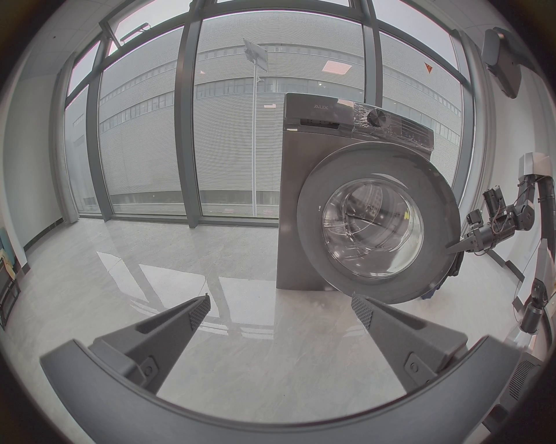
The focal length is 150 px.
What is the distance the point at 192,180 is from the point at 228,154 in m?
0.389

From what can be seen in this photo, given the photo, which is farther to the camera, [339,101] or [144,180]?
[144,180]

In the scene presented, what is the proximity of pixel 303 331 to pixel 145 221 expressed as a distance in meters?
1.803

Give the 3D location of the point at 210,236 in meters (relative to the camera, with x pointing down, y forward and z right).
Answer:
(0.118, 1.184, -0.558)

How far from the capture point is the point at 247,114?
3.303 feet

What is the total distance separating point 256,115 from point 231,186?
0.621 meters

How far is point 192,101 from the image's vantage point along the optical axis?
93.2 cm

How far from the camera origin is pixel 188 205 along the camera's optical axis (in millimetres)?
1196

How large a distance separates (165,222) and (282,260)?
138.2 centimetres

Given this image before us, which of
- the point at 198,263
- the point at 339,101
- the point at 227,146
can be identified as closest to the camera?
the point at 339,101

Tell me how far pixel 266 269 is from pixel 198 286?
0.399 metres

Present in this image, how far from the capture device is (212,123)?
103.2 cm

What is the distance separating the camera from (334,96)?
2.998 ft

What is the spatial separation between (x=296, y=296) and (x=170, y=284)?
2.304 feet

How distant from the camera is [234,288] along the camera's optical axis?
2.427ft

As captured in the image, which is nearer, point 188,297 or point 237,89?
point 188,297

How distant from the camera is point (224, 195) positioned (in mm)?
1313

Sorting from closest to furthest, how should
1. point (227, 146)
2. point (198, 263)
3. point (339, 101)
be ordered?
point (339, 101), point (198, 263), point (227, 146)

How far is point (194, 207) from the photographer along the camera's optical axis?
1271mm

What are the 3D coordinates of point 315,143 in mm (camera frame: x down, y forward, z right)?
(-243, 428, 116)

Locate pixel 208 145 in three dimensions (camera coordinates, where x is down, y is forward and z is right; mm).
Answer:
(-641, 1114, -582)

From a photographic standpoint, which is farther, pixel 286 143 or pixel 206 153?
pixel 206 153

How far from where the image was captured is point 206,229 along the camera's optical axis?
128.0 centimetres
